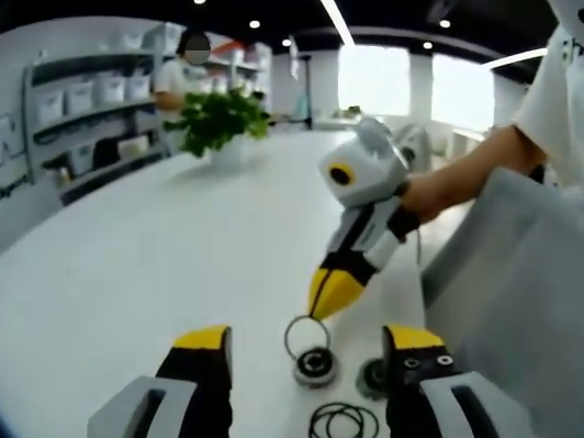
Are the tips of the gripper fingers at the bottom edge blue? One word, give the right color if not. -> Yellow
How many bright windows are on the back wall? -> There are two bright windows on the back wall.
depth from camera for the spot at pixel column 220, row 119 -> 0.7 metres
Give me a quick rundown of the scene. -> A white table in a bright room has a leafy green plant on it and some small round metal parts with thin black rings near the gripper. A person on the right is holding a grey and white handheld device with a yellow tip over one of the parts. Behind the table there are shelves with bins on the left, with another person standing near them.
